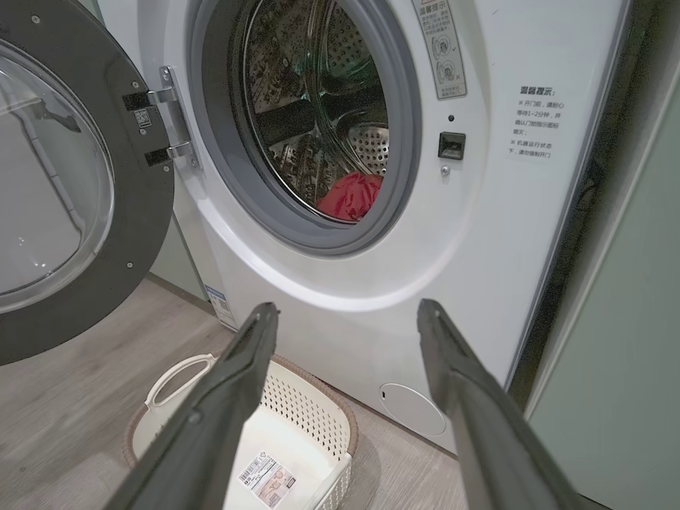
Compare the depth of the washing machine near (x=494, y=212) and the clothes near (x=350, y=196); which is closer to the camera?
washing machine
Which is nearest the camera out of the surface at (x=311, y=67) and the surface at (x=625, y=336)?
surface at (x=625, y=336)
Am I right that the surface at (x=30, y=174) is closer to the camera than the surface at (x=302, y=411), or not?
Yes.
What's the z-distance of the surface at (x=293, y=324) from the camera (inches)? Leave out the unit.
23.4
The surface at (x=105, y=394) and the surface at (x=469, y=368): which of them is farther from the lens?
surface at (x=105, y=394)
